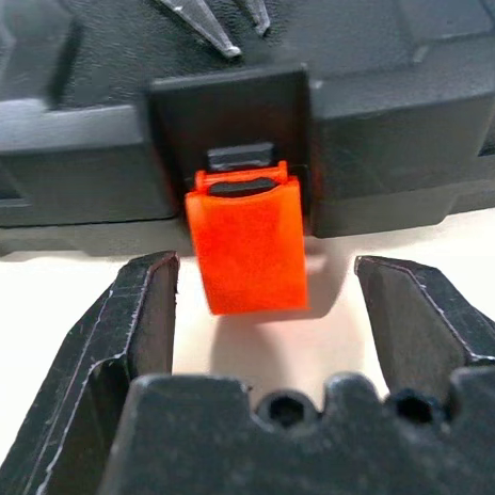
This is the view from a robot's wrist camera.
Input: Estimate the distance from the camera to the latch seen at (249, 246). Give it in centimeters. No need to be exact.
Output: 10
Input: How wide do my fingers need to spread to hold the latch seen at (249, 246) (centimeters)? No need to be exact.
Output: 3
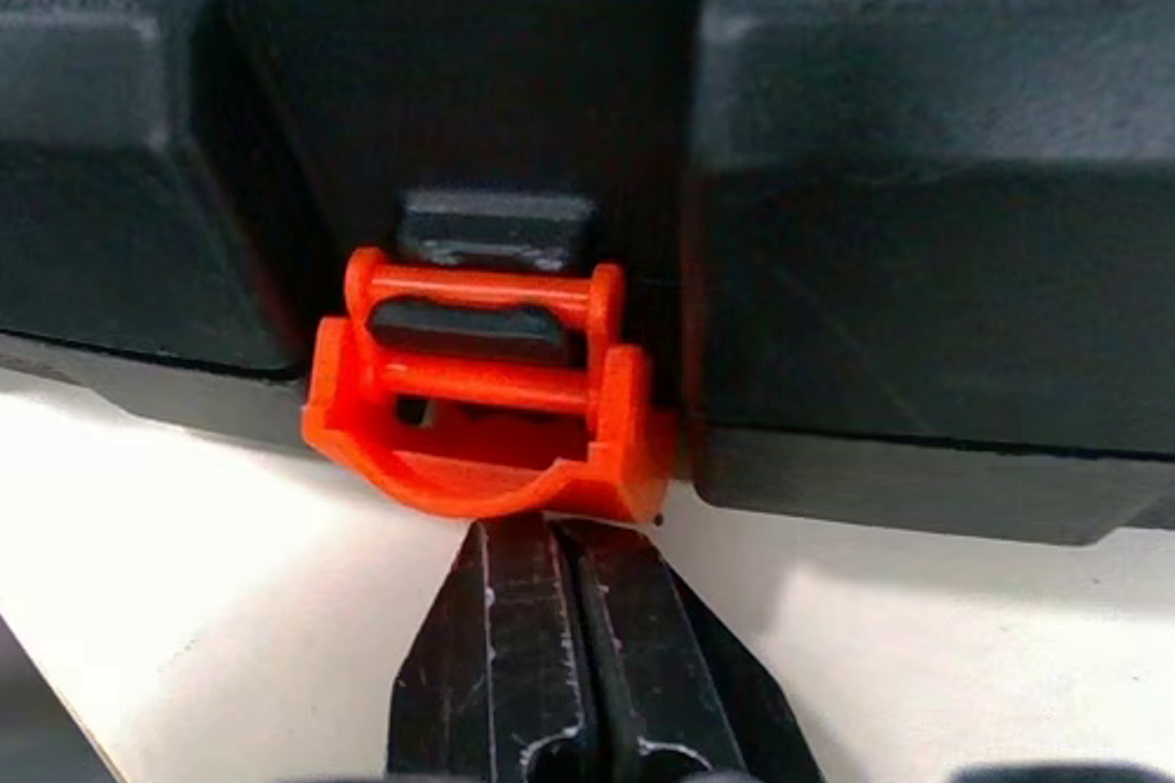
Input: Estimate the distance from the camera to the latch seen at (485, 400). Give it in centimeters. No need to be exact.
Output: 7
